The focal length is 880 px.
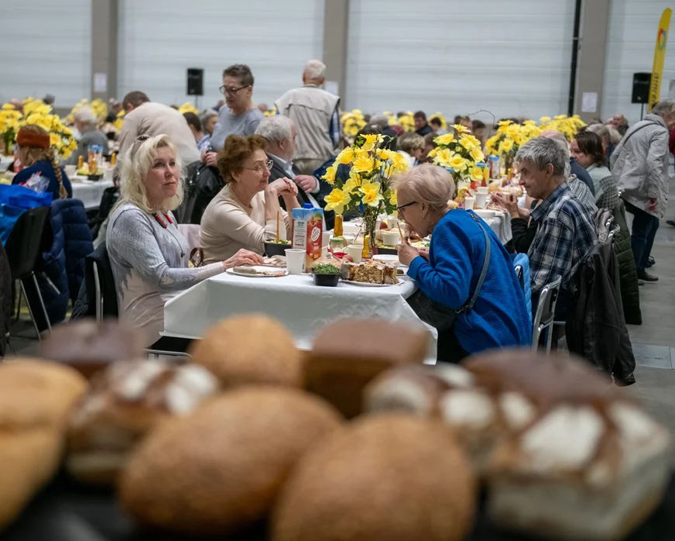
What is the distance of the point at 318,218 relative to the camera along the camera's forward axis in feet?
11.4

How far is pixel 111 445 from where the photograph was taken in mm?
771

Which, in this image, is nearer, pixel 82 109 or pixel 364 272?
pixel 364 272

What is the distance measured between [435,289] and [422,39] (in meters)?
15.5

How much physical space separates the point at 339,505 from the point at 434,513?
0.25ft

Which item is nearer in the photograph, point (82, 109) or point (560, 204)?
point (560, 204)

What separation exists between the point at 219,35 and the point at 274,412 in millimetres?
18583

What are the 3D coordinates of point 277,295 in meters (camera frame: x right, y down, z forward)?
(-0.21, 0.09, 3.07)

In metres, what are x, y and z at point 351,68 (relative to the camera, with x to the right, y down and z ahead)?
(0.29, -4.12, 18.04)

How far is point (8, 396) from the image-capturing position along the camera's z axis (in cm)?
75

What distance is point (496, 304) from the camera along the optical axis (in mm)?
3112

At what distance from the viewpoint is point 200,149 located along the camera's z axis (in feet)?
28.9

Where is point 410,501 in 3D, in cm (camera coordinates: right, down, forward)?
(5, 17, 66)

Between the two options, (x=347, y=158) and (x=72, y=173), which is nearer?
(x=347, y=158)

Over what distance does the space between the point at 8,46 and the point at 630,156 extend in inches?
593

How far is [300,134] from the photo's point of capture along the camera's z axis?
23.9 feet

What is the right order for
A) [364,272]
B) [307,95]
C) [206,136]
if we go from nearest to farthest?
[364,272] < [307,95] < [206,136]

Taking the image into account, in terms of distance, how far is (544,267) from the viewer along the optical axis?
4056mm

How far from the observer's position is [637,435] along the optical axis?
2.41 feet

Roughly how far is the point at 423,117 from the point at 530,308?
11.3 metres

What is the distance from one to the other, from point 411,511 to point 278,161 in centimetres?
464

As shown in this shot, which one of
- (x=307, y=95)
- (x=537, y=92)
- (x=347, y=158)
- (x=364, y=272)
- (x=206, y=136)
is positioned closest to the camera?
(x=364, y=272)

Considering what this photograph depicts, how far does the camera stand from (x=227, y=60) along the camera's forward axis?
18.5 m
